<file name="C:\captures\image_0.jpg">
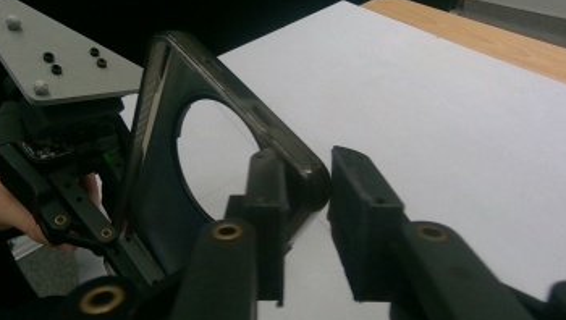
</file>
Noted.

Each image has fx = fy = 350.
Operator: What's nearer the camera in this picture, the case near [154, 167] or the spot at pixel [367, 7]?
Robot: the case near [154, 167]
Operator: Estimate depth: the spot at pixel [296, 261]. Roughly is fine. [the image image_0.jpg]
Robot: 0.28 metres
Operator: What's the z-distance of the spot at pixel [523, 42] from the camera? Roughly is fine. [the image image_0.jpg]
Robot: 0.47 metres
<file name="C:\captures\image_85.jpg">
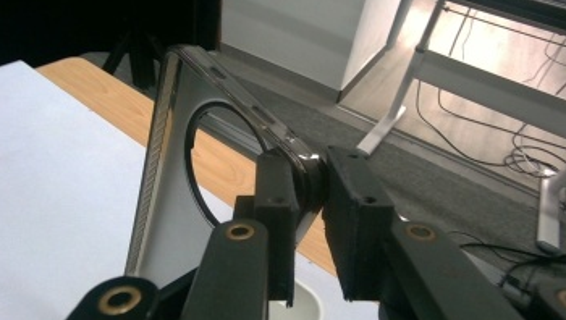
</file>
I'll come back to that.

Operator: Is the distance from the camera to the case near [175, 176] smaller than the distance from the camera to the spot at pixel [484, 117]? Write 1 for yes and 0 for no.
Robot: 1
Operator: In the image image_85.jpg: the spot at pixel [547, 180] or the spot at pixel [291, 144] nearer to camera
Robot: the spot at pixel [291, 144]
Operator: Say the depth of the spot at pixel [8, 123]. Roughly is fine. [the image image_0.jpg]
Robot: 0.18 metres
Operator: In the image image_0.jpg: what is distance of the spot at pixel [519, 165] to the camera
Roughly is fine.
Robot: 0.31 metres
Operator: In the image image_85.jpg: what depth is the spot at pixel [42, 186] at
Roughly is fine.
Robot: 0.41 metres
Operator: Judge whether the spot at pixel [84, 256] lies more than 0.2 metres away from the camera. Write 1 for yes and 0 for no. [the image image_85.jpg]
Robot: 1
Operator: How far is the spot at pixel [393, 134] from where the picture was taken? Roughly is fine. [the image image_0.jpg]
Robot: 0.36 metres
